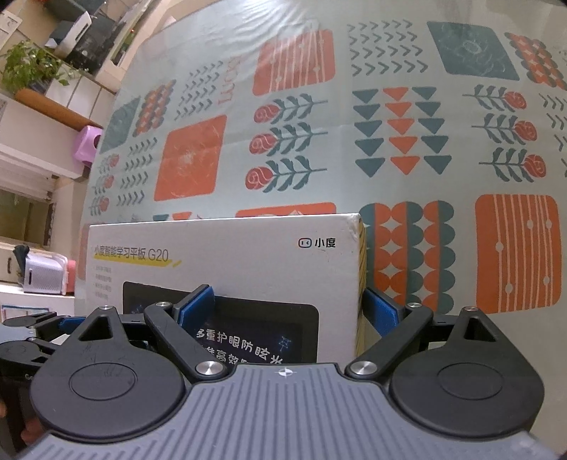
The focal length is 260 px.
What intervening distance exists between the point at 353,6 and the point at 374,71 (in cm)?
14.7

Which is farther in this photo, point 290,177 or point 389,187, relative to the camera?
point 290,177

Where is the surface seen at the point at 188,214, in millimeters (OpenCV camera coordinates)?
(-112, -15, 283)

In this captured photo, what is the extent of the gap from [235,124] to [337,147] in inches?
4.90

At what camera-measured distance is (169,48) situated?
1.300ft

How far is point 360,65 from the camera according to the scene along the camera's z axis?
24.2 cm

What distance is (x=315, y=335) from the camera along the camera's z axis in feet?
0.387

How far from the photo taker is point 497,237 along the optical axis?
0.556ft

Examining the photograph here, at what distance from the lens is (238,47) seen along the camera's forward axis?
0.317 metres

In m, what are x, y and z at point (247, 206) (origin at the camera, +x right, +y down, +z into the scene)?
(-0.040, -0.021, 0.257)

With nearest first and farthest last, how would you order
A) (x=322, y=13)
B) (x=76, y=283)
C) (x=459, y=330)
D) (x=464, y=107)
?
(x=459, y=330) < (x=464, y=107) < (x=322, y=13) < (x=76, y=283)

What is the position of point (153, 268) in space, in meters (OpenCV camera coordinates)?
(-0.088, 0.027, 0.155)

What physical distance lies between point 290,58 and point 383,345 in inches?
12.75

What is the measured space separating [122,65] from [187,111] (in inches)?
91.92

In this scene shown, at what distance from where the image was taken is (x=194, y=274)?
0.470 ft

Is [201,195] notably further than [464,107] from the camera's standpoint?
Yes

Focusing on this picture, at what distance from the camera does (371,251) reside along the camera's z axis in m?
0.208

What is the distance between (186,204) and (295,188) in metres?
0.132

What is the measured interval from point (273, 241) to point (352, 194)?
0.118 m

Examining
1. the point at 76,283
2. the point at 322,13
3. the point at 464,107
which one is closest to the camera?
the point at 464,107

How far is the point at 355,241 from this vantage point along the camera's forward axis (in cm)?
11.8

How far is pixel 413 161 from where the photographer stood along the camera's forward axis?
20.8 cm
